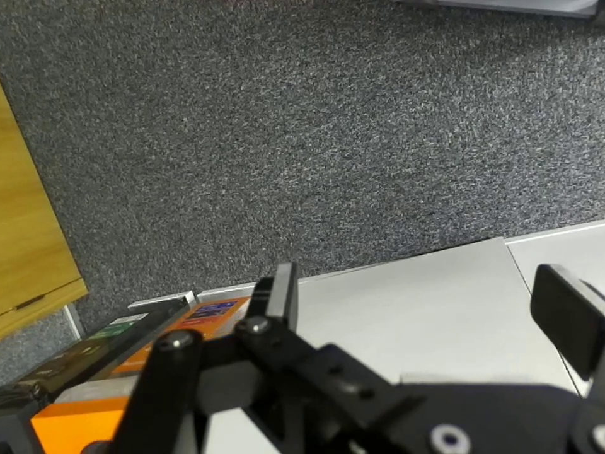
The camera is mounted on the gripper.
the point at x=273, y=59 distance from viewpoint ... 125.3 cm
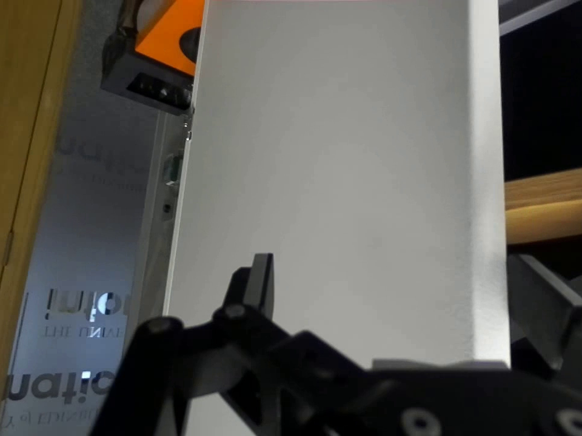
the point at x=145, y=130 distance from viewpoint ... 201.6 cm
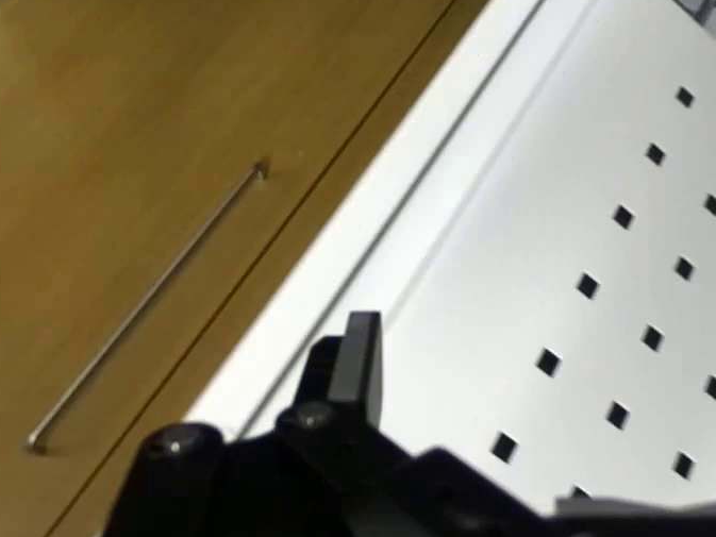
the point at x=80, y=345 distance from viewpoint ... 141.7 cm
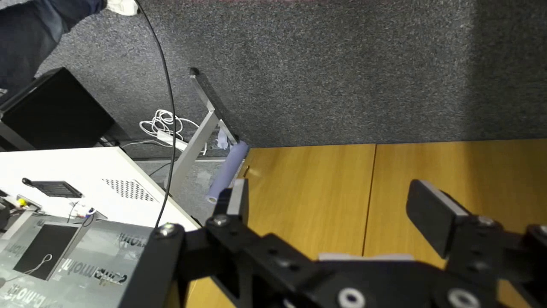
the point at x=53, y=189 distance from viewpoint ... 197.0 cm
